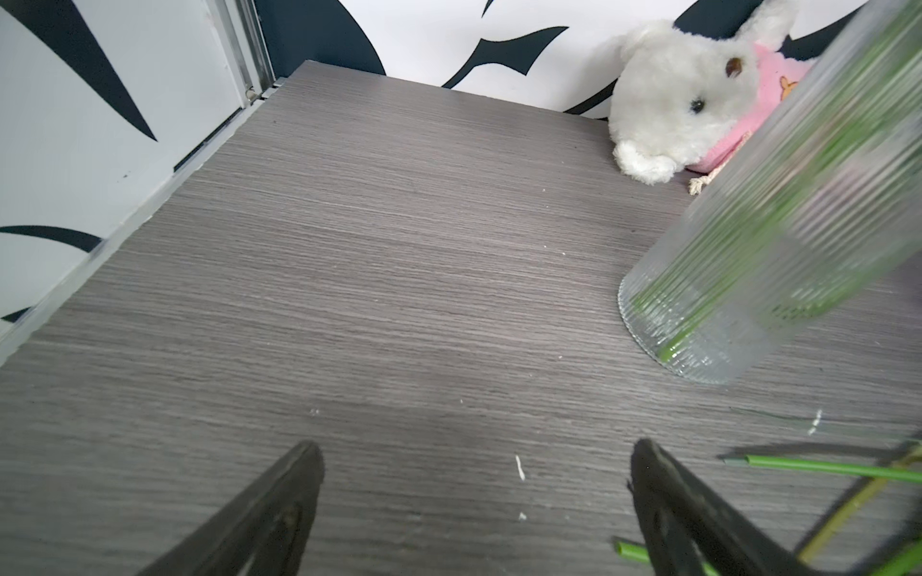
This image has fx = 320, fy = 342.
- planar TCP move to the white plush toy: 20 centimeters right and 10 centimeters up.
